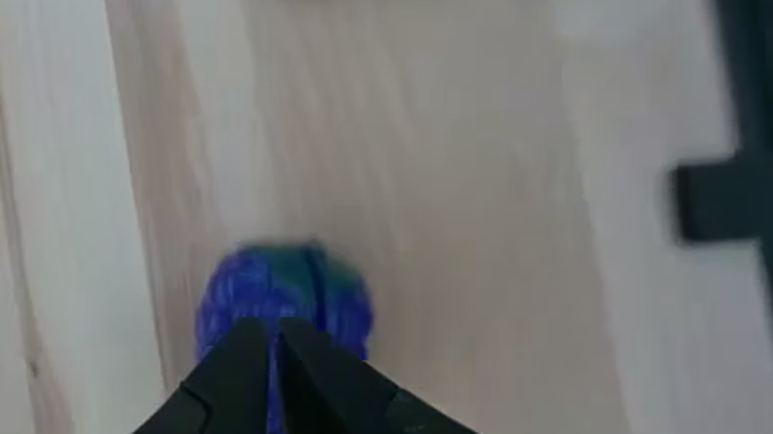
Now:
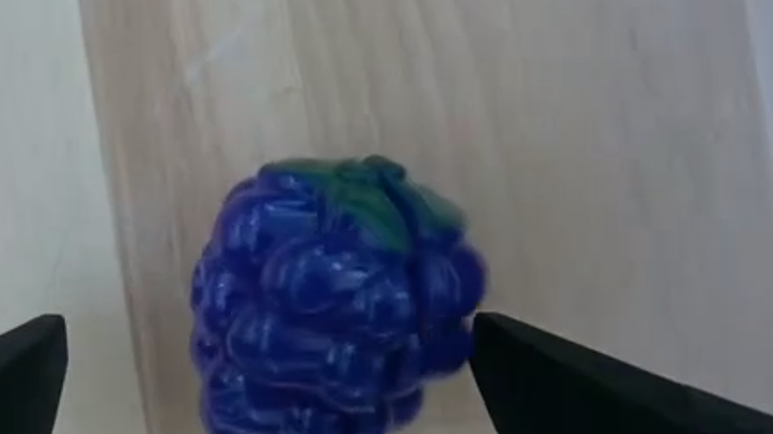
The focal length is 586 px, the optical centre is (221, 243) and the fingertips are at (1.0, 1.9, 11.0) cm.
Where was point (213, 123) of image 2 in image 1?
[215, 208]
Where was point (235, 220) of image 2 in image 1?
[219, 278]
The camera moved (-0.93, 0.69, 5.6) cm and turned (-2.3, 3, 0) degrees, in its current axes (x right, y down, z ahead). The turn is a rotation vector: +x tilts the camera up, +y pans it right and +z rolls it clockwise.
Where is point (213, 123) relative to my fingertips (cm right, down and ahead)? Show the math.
Same point in image 1: (215, 208)
Lens distortion: small
Without the rotation = (215, 208) rotated by (2.3, -3, 0) degrees = (184, 184)
Parallax in y = 184 - 123 = 61 px
Pixels from centre = 184 - 243 = -59 px
Depth = (focal length · move down - pixels from centre · move ahead) / parallax = (586 · 0.69 - (-59) · 5.6) / 61 = (404.34 - (-330.4)) / 61 = 734.74 / 61 = 12.0 cm
Right of the camera = (x - centre x) · depth / focal length = (213 - 221) · 12.0 / 586 = -0.2 cm
Down from the camera = (y - centre y) · depth / focal length = (123 - 243) · 12.0 / 586 = -2.5 cm
From the fingertips = (right, down, depth) - fingertips = (-0.2, -2.5, 12.0) - (1.0, 1.9, 11.0) = (-1.2, -4.4, 1.0) cm
Between the fingers? no
